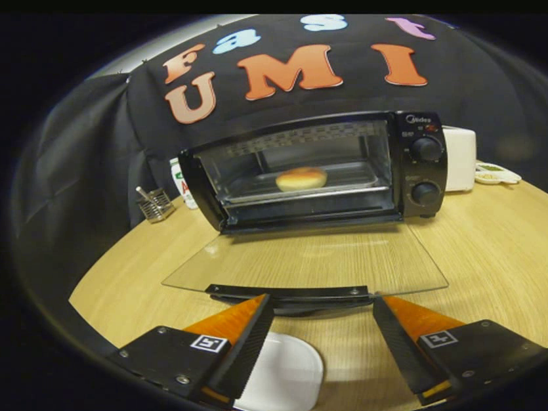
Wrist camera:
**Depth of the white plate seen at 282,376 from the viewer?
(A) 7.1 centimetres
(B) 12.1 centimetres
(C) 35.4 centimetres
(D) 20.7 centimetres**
(B)

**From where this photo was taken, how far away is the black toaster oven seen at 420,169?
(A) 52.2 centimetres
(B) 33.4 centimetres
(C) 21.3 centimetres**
(C)

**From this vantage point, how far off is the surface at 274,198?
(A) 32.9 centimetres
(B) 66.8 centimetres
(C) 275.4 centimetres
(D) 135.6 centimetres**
(A)

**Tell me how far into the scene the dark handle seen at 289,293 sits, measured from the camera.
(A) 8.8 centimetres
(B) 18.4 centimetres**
(B)

